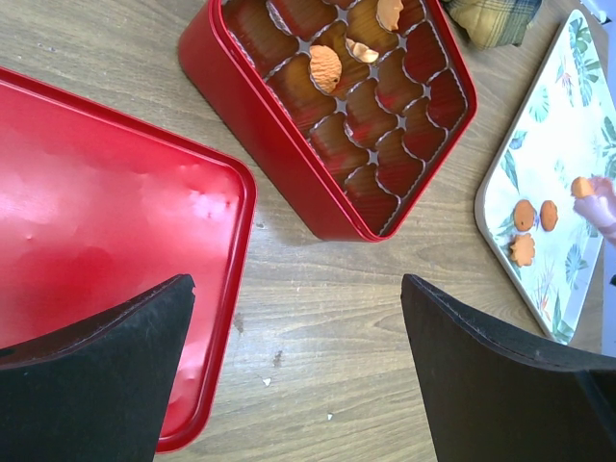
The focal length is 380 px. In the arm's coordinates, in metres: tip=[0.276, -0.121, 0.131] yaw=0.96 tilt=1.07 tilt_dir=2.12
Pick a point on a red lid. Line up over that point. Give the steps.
Red lid: at (116, 206)
Spot straight below the gripper: (196, 272)
Gap right in the picture ≈ -0.047 m
Gap up in the picture ≈ 0.039 m
Picture right, in the arm's axes = (cos(yaw), sin(yaw)) = (cos(0.96), sin(0.96)) = (0.574, 0.819)
Picture up, in the arm's axes = (-sin(yaw), cos(yaw)) = (-0.819, 0.574)
Move = gap right * picture right + gap up * picture up = -0.047 * (0.574, 0.819) + 0.039 * (-0.819, 0.574) = (-0.059, -0.016) m
Goal = tip + move = (0.276, -0.121) + (-0.059, -0.016) = (0.217, -0.137) m
Distance to move = sqrt((-0.059)^2 + (-0.016)^2) = 0.061 m
Lined up already (within 0.02 m)? 0.061 >= 0.02, so no
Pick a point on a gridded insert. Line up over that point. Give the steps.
Gridded insert: at (379, 132)
Spot straight below the gripper: (196, 272)
Gap right in the picture ≈ 0.133 m
Gap up in the picture ≈ 0.108 m
Picture right, in the arm's axes = (cos(yaw), sin(yaw)) = (cos(0.96), sin(0.96)) = (0.574, 0.819)
Picture up, in the arm's axes = (-sin(yaw), cos(yaw)) = (-0.819, 0.574)
Move = gap right * picture right + gap up * picture up = 0.133 * (0.574, 0.819) + 0.108 * (-0.819, 0.574) = (-0.012, 0.171) m
Goal = tip + move = (0.276, -0.121) + (-0.012, 0.171) = (0.264, 0.050) m
Distance to move = sqrt((-0.012)^2 + 0.171^2) = 0.171 m
Lined up already (within 0.02 m)? 0.171 >= 0.02, so no
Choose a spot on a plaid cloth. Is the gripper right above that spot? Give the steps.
Plaid cloth: at (495, 23)
Spot straight below the gripper: (196, 272)
Gap right in the picture ≈ 0.294 m
Gap up in the picture ≈ 0.251 m
Picture right, in the arm's axes = (cos(yaw), sin(yaw)) = (cos(0.96), sin(0.96)) = (0.574, 0.819)
Picture up, in the arm's axes = (-sin(yaw), cos(yaw)) = (-0.819, 0.574)
Move = gap right * picture right + gap up * picture up = 0.294 * (0.574, 0.819) + 0.251 * (-0.819, 0.574) = (-0.037, 0.385) m
Goal = tip + move = (0.276, -0.121) + (-0.037, 0.385) = (0.239, 0.264) m
Distance to move = sqrt((-0.037)^2 + 0.385^2) = 0.387 m
Lined up (within 0.02 m)? 0.387 >= 0.02, so no
